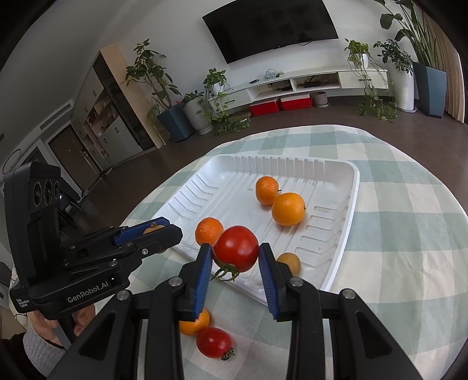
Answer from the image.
Operator: Can you estimate how wide the small orange seen at (288, 209) actually is?
Robot: Just about 3.8 centimeters.
Operator: Range to the white tray?
Robot: Looks like 31.4 centimeters.
Operator: Please identify which of the small orange seen at (288, 209) and the tomato seen at (213, 342) is nearest the camera.
Robot: Closer: the tomato
